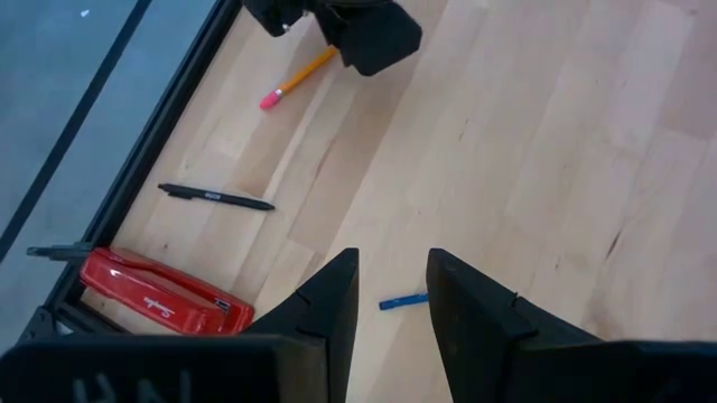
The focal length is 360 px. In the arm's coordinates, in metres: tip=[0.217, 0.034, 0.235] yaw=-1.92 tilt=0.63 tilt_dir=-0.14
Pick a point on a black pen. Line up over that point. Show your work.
Black pen: at (216, 198)
Going straight down, the gripper lands at: (412, 293)
Gap right in the picture: about -0.212 m
Gap up in the picture: about 0.102 m
Picture right, in the arm's axes = (cos(yaw), sin(yaw)) = (cos(-1.92), sin(-1.92)) = (-0.342, -0.940)
Picture up, in the arm's axes = (-sin(yaw), cos(yaw)) = (0.940, -0.342)
Move = gap right * picture right + gap up * picture up = -0.212 * (-0.342, -0.940) + 0.102 * (0.940, -0.342) = (0.168, 0.164) m
New position = tip + move = (0.217, 0.034) + (0.168, 0.164) = (0.385, 0.198) m
Distance to move = sqrt(0.168^2 + 0.164^2) = 0.235 m
Lined up before moving (within 0.02 m)? 0.235 >= 0.02, so no
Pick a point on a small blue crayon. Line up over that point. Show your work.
Small blue crayon: at (404, 301)
Going straight down, the gripper lands at: (412, 293)
Gap right in the picture: about -0.007 m
Gap up in the picture: about -0.008 m
Picture right, in the arm's axes = (cos(yaw), sin(yaw)) = (cos(-1.92), sin(-1.92)) = (-0.342, -0.940)
Picture up, in the arm's axes = (-sin(yaw), cos(yaw)) = (0.940, -0.342)
Move = gap right * picture right + gap up * picture up = -0.007 * (-0.342, -0.940) + (-0.008) * (0.940, -0.342) = (-0.005, 0.009) m
New position = tip + move = (0.217, 0.034) + (-0.005, 0.009) = (0.212, 0.043) m
Distance to move = sqrt((-0.005)^2 + 0.009^2) = 0.010 m
Lined up before moving (within 0.02 m)? 0.010 < 0.02, so yes
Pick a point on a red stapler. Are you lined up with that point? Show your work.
Red stapler: at (157, 293)
Going straight down, the gripper lands at: (412, 293)
Gap right in the picture: about -0.232 m
Gap up in the picture: about -0.003 m
Picture right, in the arm's axes = (cos(yaw), sin(yaw)) = (cos(-1.92), sin(-1.92)) = (-0.342, -0.940)
Picture up, in the arm's axes = (-sin(yaw), cos(yaw)) = (0.940, -0.342)
Move = gap right * picture right + gap up * picture up = -0.232 * (-0.342, -0.940) + (-0.003) * (0.940, -0.342) = (0.077, 0.219) m
New position = tip + move = (0.217, 0.034) + (0.077, 0.219) = (0.294, 0.253) m
Distance to move = sqrt(0.077^2 + 0.219^2) = 0.232 m
Lined up (within 0.02 m)? 0.232 >= 0.02, so no
